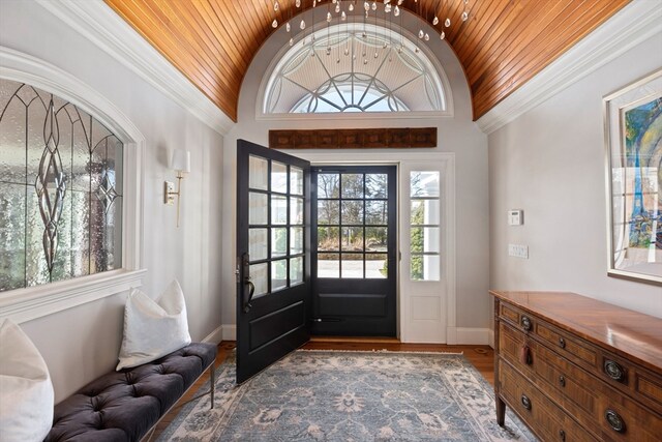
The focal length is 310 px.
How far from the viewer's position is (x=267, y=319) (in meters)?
2.79

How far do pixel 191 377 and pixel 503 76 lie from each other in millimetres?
3358

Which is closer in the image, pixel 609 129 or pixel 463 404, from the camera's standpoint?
pixel 609 129

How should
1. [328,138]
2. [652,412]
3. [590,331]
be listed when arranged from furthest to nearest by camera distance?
[328,138] > [590,331] > [652,412]

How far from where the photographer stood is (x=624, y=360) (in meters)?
1.15

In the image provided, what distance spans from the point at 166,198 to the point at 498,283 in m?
3.20

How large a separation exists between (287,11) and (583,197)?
10.4 ft

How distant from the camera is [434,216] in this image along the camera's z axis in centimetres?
339

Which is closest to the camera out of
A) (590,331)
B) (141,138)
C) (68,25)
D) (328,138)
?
(590,331)

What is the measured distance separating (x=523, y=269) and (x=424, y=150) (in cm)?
153

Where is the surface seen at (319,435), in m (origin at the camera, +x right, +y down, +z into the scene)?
(-0.07, 1.33, 1.91)

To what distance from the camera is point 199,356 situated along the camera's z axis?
1979 mm

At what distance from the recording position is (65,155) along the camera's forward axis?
1.62 metres

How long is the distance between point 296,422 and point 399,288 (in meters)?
1.86

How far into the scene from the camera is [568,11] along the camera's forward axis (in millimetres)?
1868

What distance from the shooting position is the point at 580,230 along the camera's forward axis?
2.06 m

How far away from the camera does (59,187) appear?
62.4 inches

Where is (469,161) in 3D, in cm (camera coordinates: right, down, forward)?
(150, -64, 334)

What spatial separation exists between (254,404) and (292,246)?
1423 mm

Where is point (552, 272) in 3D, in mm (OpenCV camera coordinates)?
(1693, 395, 2342)

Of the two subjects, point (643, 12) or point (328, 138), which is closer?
point (643, 12)

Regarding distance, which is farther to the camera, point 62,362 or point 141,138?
point 141,138

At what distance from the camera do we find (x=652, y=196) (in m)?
1.57
